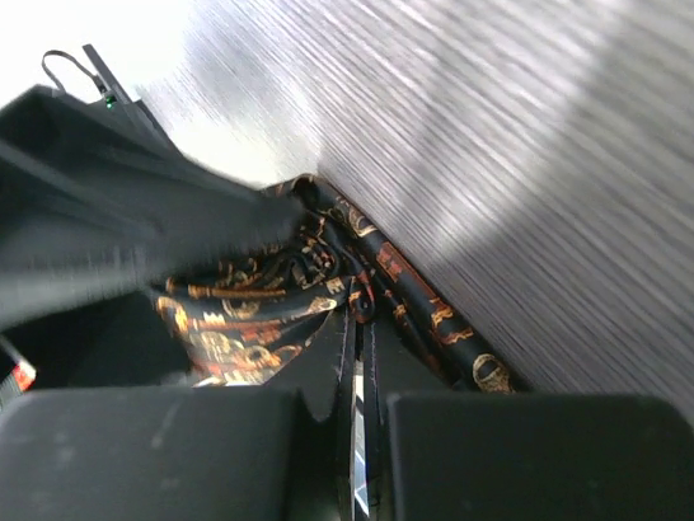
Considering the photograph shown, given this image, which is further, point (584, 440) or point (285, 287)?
point (285, 287)

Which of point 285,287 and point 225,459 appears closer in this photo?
point 225,459

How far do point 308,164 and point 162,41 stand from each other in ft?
0.42

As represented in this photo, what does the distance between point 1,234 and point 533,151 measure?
4.67 inches

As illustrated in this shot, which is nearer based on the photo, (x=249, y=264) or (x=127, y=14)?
(x=249, y=264)

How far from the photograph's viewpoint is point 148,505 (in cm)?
3.1

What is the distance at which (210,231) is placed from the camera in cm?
12.0

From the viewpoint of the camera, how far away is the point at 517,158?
0.07 meters

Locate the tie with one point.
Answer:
(238,318)

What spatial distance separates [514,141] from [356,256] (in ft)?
0.21

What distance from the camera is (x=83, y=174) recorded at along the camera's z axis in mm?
132

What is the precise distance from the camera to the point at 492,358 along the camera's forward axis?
10.2 centimetres

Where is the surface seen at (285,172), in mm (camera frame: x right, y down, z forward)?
(-20, -29, 167)

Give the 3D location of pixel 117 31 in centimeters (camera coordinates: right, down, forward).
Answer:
(-14.7, -14.7, 32.3)

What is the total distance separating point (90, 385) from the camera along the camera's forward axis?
0.16m

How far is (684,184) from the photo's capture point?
4.8 centimetres

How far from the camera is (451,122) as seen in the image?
76 millimetres

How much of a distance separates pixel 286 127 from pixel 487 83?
0.09 meters
